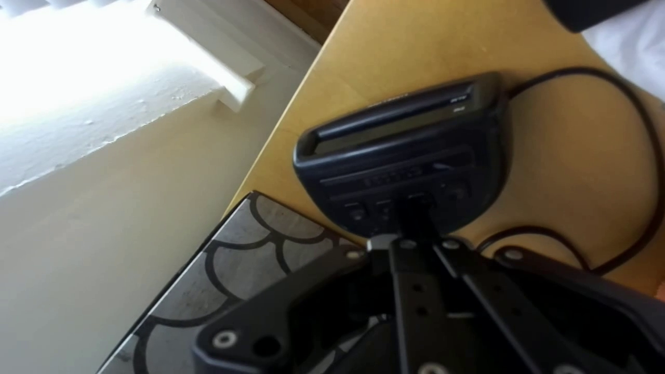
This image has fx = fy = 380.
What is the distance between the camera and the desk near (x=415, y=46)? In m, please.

Its depth is about 0.175 meters.

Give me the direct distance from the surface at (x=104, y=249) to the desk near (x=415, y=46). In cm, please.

Best guess: 32.0 centimeters.

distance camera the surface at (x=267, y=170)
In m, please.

0.236 meters.

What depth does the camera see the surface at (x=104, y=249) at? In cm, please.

Its depth is about 34.4 centimeters.

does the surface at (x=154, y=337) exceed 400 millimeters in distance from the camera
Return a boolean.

False

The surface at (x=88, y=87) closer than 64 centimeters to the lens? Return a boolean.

True

